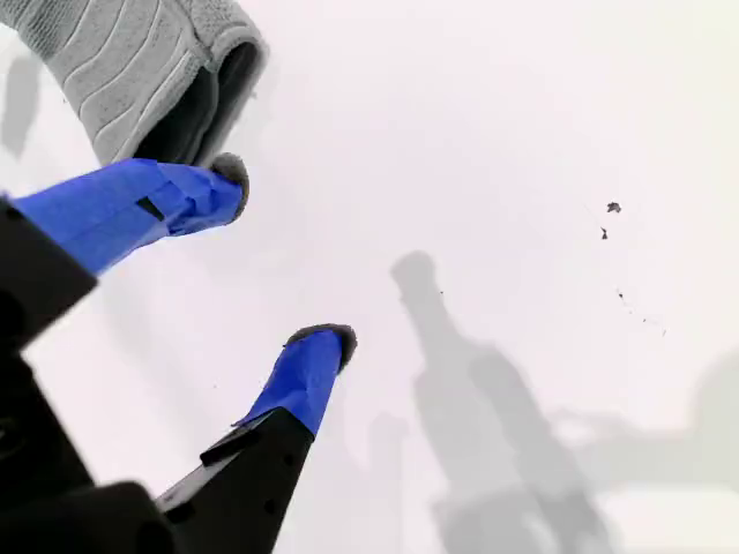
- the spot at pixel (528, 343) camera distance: 7.9 inches
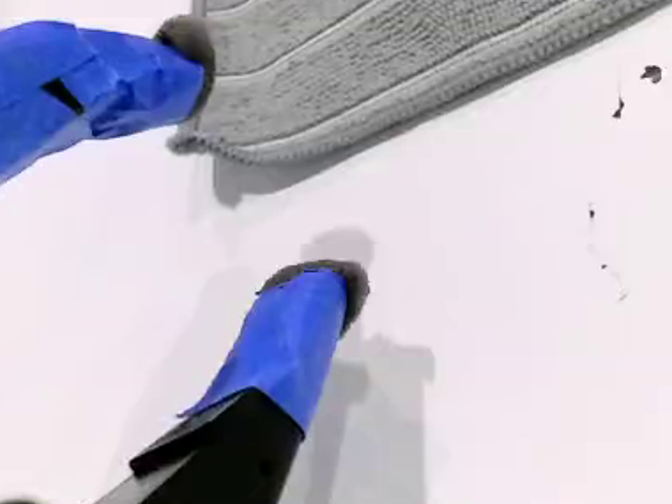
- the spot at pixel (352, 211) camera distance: 7.1 inches
